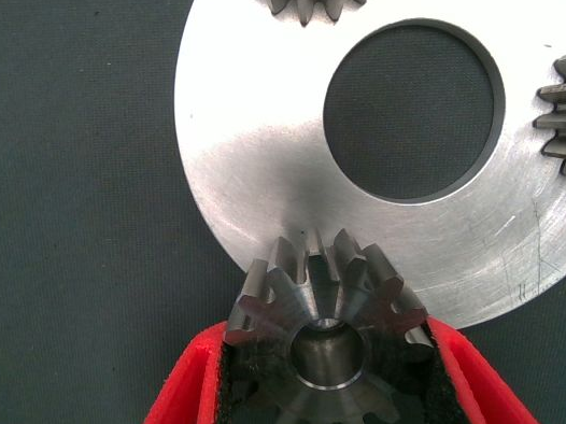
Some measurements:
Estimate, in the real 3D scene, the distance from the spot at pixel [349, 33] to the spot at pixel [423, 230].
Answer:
Roughly 6.0 cm in a straight line.
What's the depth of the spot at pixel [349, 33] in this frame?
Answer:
It's about 11.6 cm away.
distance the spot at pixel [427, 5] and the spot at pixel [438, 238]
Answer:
I'd say 6.5 cm.
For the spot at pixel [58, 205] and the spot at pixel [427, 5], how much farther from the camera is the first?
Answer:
By about 2.4 cm.
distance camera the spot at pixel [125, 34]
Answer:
That's 12.5 cm.
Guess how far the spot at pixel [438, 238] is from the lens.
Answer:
That's 12.6 cm.
